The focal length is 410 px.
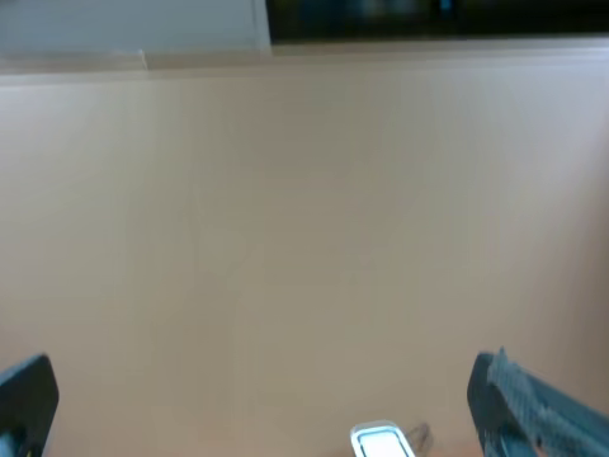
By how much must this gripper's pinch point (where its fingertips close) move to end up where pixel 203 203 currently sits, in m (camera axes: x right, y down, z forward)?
(-0.169, -0.078, 0.622)

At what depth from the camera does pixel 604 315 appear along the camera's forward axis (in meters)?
0.896

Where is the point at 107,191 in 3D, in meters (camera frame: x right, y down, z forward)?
(-0.341, -0.065, 0.680)

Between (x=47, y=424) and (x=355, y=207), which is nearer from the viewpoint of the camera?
(x=47, y=424)

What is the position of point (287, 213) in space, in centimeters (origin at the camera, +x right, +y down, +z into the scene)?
(-3.3, -2.6, 74.8)

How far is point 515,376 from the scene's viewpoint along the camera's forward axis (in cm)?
8.4

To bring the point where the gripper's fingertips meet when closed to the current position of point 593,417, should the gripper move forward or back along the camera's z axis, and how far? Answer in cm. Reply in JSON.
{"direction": "back", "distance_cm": 2.5}

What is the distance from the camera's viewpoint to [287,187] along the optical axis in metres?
0.748

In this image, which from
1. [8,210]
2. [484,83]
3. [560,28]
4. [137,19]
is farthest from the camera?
[560,28]

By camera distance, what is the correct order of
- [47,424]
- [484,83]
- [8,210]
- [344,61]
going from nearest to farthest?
1. [47,424]
2. [8,210]
3. [344,61]
4. [484,83]

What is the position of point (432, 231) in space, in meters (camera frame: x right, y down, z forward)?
(0.241, 0.006, 0.811)

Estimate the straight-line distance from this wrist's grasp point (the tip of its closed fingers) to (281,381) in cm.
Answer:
70.0

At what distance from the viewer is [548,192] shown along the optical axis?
869 millimetres

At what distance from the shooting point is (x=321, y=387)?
766 millimetres

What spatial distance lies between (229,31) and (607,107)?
2.027 metres

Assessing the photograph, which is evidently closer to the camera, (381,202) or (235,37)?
(381,202)

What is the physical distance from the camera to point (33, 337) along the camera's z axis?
657mm

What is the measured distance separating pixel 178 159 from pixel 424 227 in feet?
1.558

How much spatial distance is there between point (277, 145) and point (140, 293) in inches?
14.11

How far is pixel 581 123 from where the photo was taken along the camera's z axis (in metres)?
0.888

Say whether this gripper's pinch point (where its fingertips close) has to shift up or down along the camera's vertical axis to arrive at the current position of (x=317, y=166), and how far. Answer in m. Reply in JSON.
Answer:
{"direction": "up", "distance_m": 0.147}

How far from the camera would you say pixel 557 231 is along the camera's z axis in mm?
873

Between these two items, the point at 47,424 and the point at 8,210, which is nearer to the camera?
the point at 47,424

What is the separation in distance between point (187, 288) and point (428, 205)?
0.477 m

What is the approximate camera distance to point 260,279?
73.9 centimetres

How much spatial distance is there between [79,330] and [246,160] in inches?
16.38

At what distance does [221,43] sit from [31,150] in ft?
6.417
